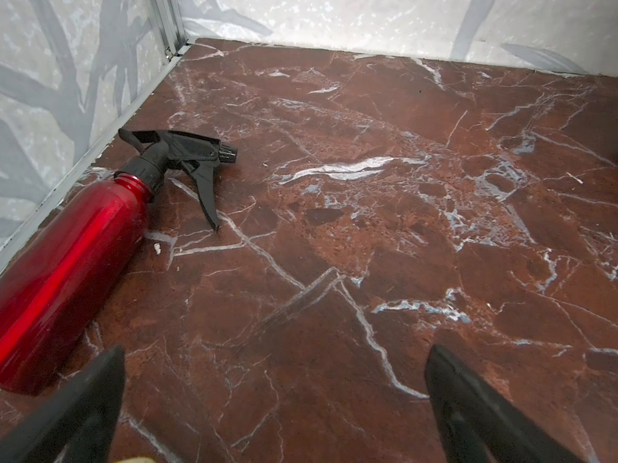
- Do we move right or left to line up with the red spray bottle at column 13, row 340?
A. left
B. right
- A
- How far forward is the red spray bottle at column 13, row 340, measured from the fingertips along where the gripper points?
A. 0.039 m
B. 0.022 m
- A
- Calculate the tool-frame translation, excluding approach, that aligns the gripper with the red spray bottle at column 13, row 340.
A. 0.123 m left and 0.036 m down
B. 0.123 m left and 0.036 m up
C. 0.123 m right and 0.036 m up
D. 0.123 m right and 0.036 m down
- A
